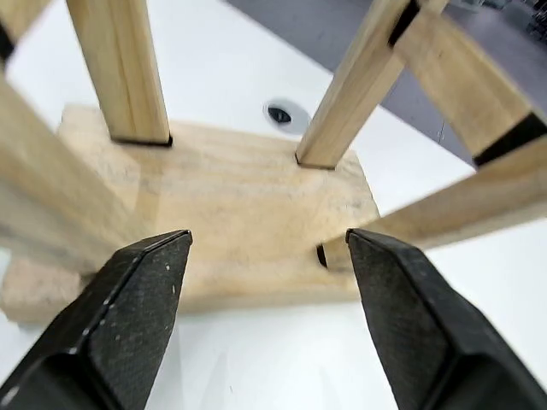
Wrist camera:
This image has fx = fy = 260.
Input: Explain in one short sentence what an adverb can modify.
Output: An adverb can modify a verb, an adjective or another adverb.
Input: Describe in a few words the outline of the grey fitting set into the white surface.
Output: Round
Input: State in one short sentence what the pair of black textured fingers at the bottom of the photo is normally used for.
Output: They are used to grip and hold objects.
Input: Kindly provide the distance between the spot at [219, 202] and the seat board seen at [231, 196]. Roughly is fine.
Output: 1 centimeter
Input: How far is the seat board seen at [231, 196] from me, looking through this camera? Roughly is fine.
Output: 19 centimeters
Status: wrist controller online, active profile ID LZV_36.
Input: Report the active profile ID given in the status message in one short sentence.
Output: The active profile ID is LZV_36.
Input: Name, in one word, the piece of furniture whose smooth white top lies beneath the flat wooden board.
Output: Table
